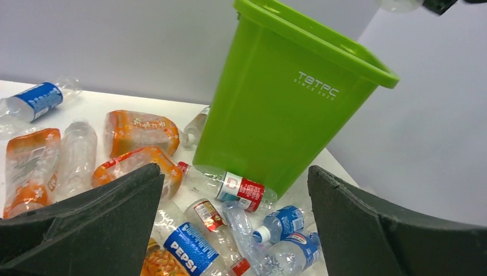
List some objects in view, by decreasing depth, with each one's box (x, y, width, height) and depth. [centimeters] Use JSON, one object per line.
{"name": "clear plastic bottle", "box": [183, 106, 27, 38], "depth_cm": 65.6}
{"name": "clear plastic bottle", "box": [179, 162, 98, 52], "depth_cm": 52.5}
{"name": "clear bottle with orange label", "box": [105, 110, 90, 48], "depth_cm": 50.9}
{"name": "clear plastic bottle", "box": [222, 201, 45, 74], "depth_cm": 49.4}
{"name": "clear plastic bottle", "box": [253, 200, 61, 44], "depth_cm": 49.3}
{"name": "clear plastic bottle", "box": [0, 78, 82, 44], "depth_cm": 47.8}
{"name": "clear bottle with orange label", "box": [92, 146, 91, 52], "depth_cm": 46.4}
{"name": "clear plastic bottle", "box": [184, 198, 66, 78], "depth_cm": 44.9}
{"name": "green plastic bin", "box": [193, 0, 206, 197], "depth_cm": 42.5}
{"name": "clear bottle with orange label", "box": [3, 128, 58, 90], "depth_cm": 40.5}
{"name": "clear plastic bottle", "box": [55, 120, 42, 81], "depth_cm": 40.2}
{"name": "clear plastic bottle", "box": [151, 200, 84, 76], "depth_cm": 40.1}
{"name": "clear plastic bottle", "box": [261, 231, 61, 45], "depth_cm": 38.9}

